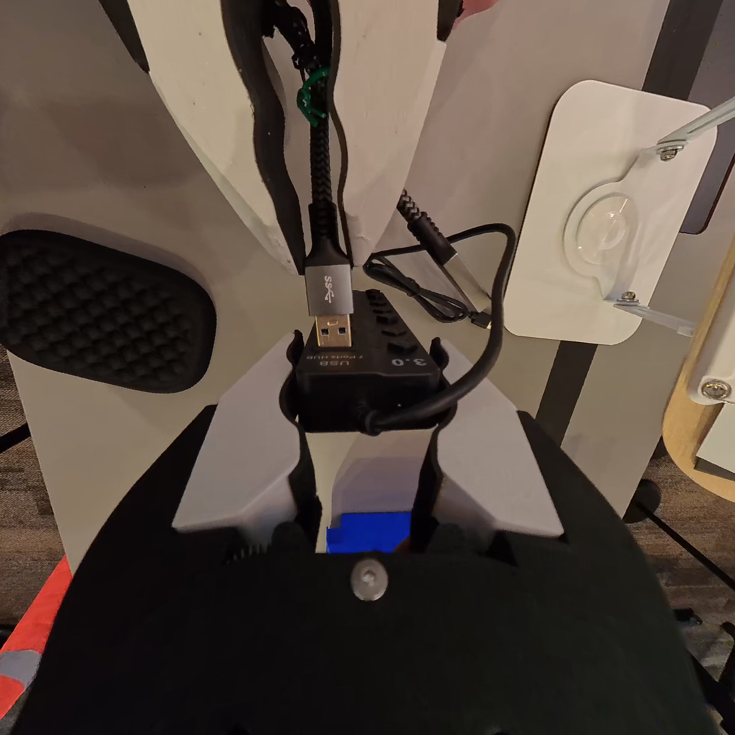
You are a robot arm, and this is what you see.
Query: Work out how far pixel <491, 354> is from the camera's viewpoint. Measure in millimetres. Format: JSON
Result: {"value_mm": 96}
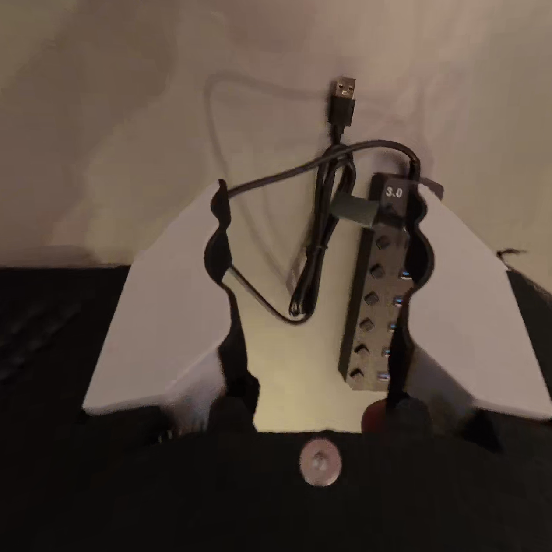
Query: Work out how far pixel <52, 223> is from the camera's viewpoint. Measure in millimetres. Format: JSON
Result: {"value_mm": 244}
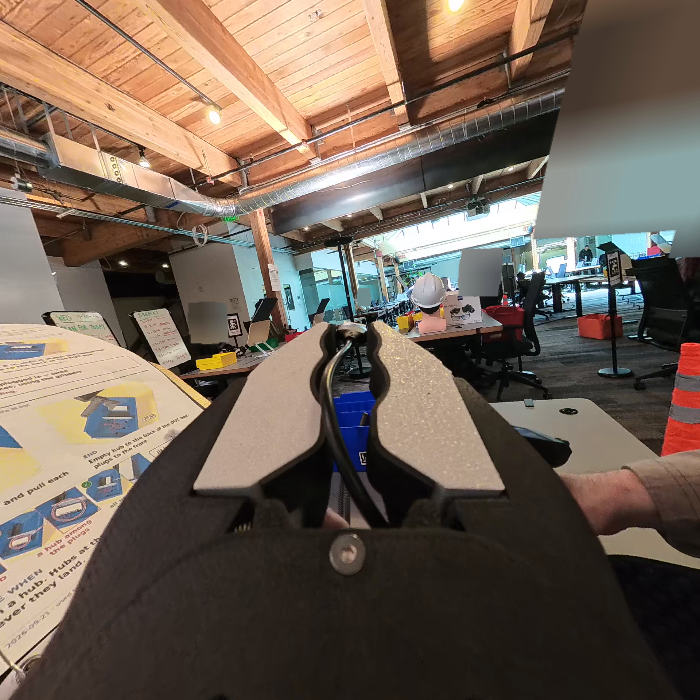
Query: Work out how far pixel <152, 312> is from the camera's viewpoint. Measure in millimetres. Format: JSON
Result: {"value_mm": 1558}
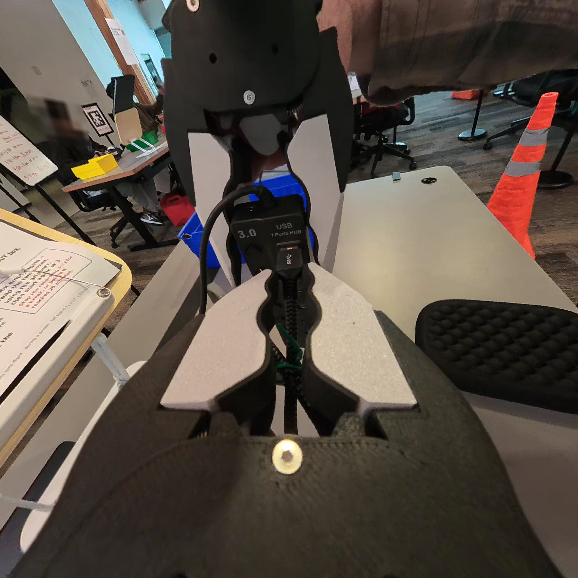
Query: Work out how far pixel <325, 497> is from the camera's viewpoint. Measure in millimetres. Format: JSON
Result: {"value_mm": 44}
